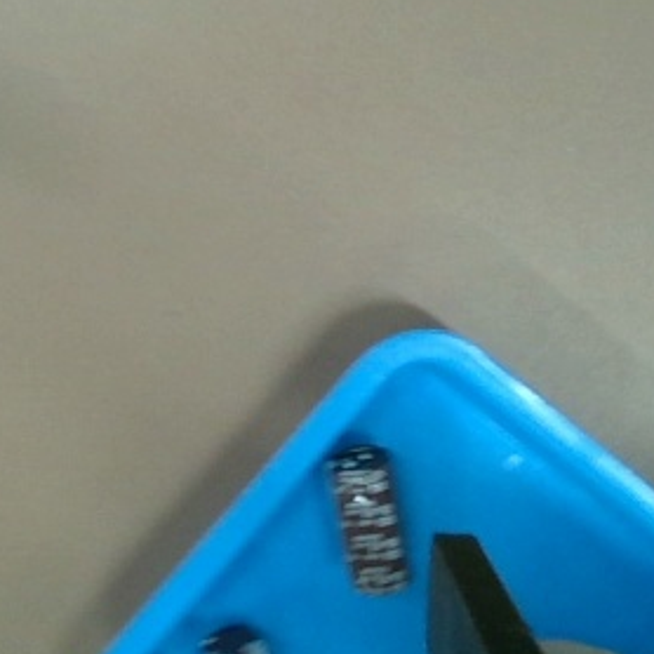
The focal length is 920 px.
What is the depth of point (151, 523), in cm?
43.7
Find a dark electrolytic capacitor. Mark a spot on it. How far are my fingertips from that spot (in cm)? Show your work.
Where the fingertips would meet: at (159, 580), depth ≈ 16.4 cm
Dark electrolytic capacitor: at (358, 471), depth ≈ 40.2 cm
Ahead = object depth - fingertip depth = 40.2 - 16.4 = 23.8 cm
Right of the fingertips ≈ 7.3 cm
Down from the fingertips ≈ 4.2 cm
Distance = √(ahead² + right² + down²) = √(23.8² + 7.3² + 4.2²) = 25.2 cm
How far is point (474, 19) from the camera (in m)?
0.401
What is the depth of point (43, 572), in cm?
44.2
